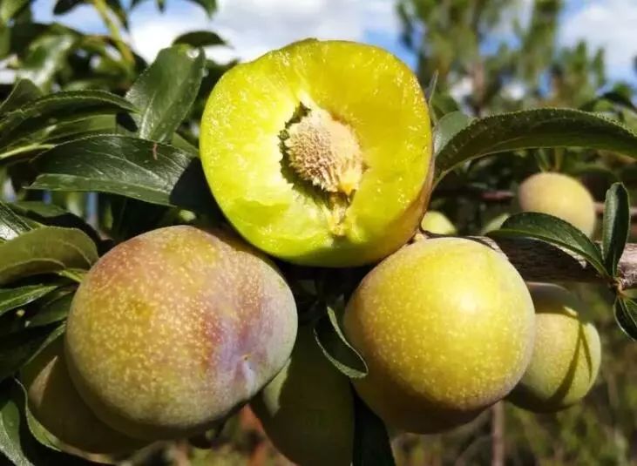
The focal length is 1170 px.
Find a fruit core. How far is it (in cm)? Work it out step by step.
Location: (322, 161)
Edge pixels: (301, 104), (345, 233)
Span in pixels = √((345 − 301)² + (233 − 104)²) = 136 px
Real span ≈ 3.0 cm
Distance = focal length × real span ÷ span in pixels = 1170 × 3.0 ÷ 136 = 25.8 cm
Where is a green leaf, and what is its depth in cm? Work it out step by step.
Location: (126, 172)
Edge pixels: (36, 159), (206, 184)
Span in pixels = √((206 − 36)² + (184 − 159)²) = 172 px
Real span ≈ 3.9 cm
Distance = focal length × real span ÷ span in pixels = 1170 × 3.9 ÷ 172 = 26.5 cm
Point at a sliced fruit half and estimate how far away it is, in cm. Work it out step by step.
Location: (321, 152)
Edge pixels: (213, 93), (423, 208)
Span in pixels = √((423 − 213)² + (208 − 93)²) = 239 px
Real span ≈ 5.3 cm
Distance = focal length × real span ÷ span in pixels = 1170 × 5.3 ÷ 239 = 25.9 cm
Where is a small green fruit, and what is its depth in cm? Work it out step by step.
Location: (178, 332)
Edge pixels: (73, 381), (284, 281)
Span in pixels = √((284 − 73)² + (381 − 281)²) = 233 px
Real span ≈ 4.8 cm
Distance = focal length × real span ÷ span in pixels = 1170 × 4.8 ÷ 233 = 24.1 cm
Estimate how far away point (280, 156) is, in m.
0.262
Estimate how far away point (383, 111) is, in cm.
25.5
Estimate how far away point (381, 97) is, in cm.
25.4
